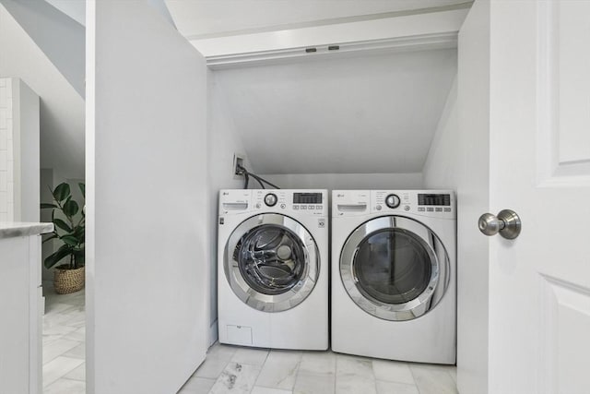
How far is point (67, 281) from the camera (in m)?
2.312
